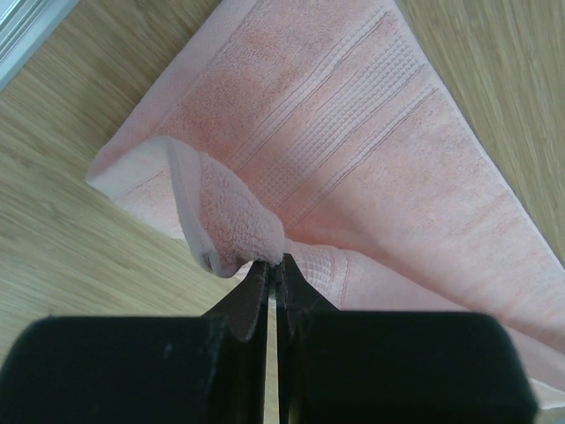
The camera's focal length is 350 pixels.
How far away from the viewer does pixel [161, 185] sit (mm)?
=> 212 mm
How far from the camera would you say pixel [393, 68] is (mm)?
=> 224 mm
From where the camera sits, does pixel [481, 181] lie nearer than pixel [320, 48]? Return a boolean.
=> False
depth from camera for pixel [43, 262]
[mm]
=> 234 mm
370 mm: is pixel [450, 100] farther than that from the camera? Return a boolean.
=> False
camera to pixel [327, 99] distance pls
[mm]
=> 224 mm
How far apart are pixel [320, 48] and pixel [327, 99] in real space, point to point (mm)?
=> 31 mm
